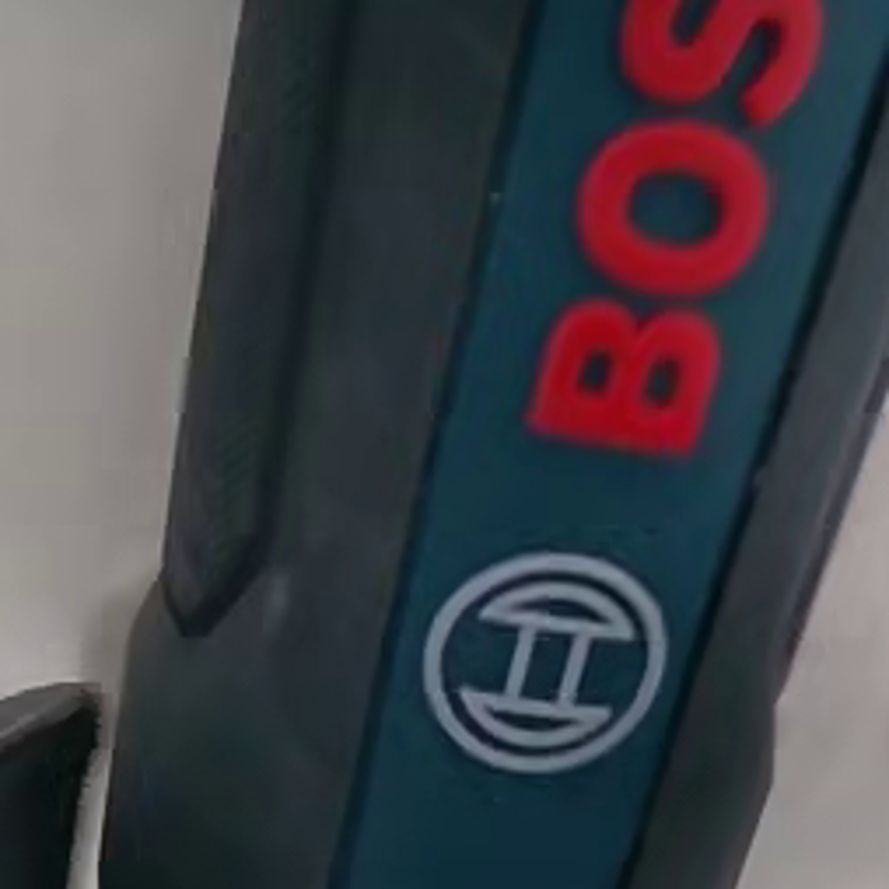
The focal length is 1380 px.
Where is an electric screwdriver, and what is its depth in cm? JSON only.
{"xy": [621, 47], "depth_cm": 5.8}
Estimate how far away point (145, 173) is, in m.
0.088
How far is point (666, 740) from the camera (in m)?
0.073
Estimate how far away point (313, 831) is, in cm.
7.3
